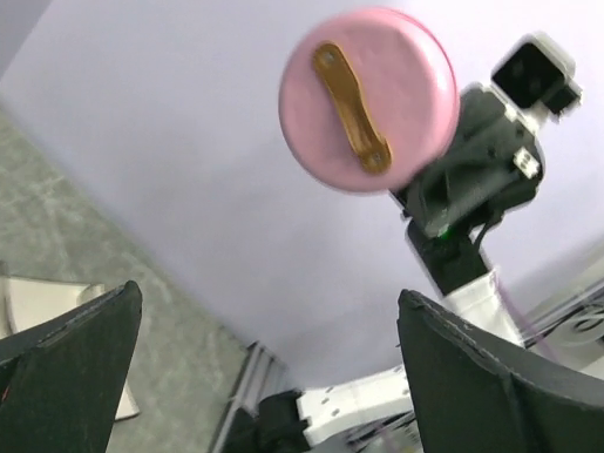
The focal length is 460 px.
distance camera to pixel <255, 269>: 90.8 centimetres
distance camera to pixel <61, 136>: 87.0 centimetres
distance camera to pixel <171, 310>: 82.0 centimetres
distance camera to pixel <602, 69>: 74.4 centimetres
distance camera to pixel <90, 377>: 11.0 centimetres
distance camera to pixel <386, 215>: 84.6 centimetres
viewer distance to pixel <542, 371>: 8.3 centimetres
